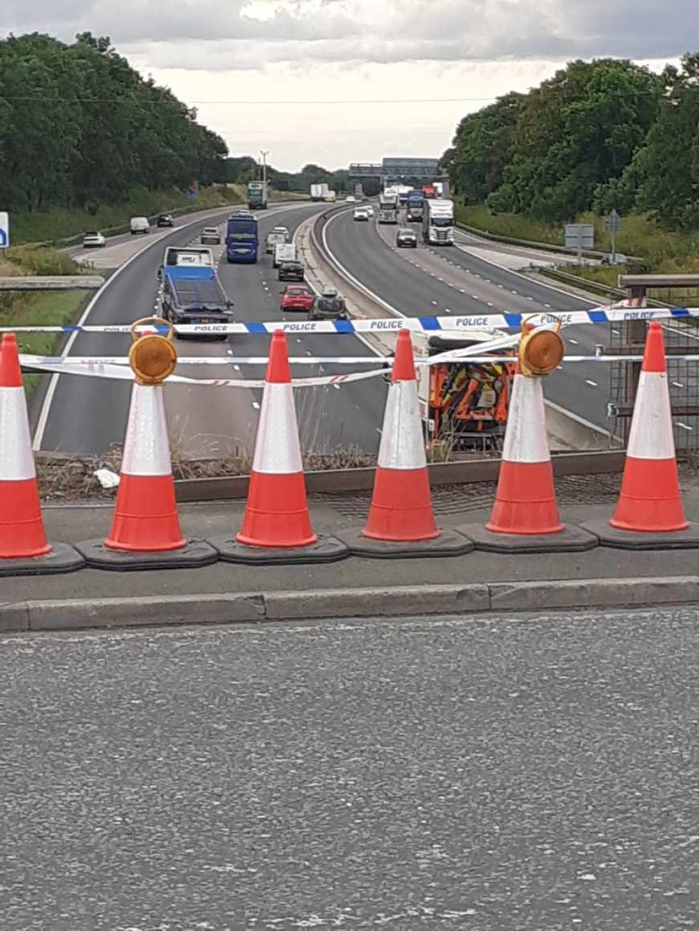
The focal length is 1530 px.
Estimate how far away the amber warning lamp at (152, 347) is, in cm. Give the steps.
Endpoints: (152, 316), (152, 386)
Actual size ≈ 35.1 cm
Size in the image = 386 - 316 = 70 px
Depth = focal length * actual size / size in the image = 1530 * 35.1 / 70 = 767.2 cm
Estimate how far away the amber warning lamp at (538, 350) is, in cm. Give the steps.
Endpoints: (541, 327), (541, 377)
Actual size ≈ 26.9 cm
Size in the image = 377 - 327 = 50 px
Depth = focal length * actual size / size in the image = 1530 * 26.9 / 50 = 823.1 cm
